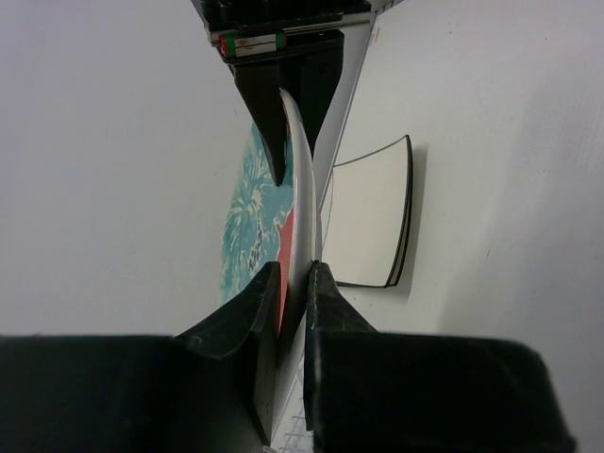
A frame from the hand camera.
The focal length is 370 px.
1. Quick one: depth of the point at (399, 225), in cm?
That's 49.0 cm.
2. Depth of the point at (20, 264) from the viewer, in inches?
Roughly 25.9 in.
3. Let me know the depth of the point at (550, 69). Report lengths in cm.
About 37.2 cm from the camera.
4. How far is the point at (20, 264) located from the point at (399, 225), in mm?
They're about 664 mm apart.
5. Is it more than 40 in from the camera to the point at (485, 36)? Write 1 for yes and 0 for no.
0
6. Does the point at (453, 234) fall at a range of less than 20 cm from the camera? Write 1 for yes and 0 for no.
0
